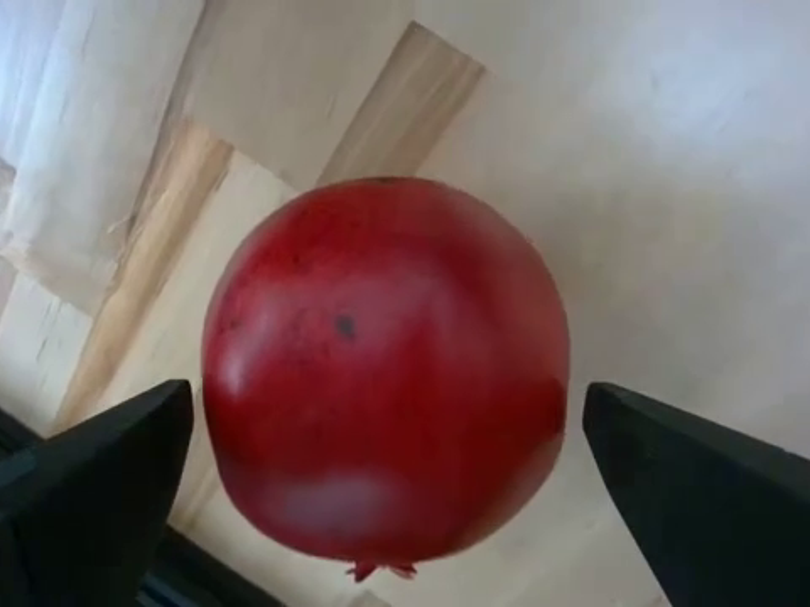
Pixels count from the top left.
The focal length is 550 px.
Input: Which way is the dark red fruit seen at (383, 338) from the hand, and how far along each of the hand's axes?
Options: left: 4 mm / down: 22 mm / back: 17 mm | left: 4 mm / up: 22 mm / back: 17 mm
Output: left: 4 mm / up: 22 mm / back: 17 mm
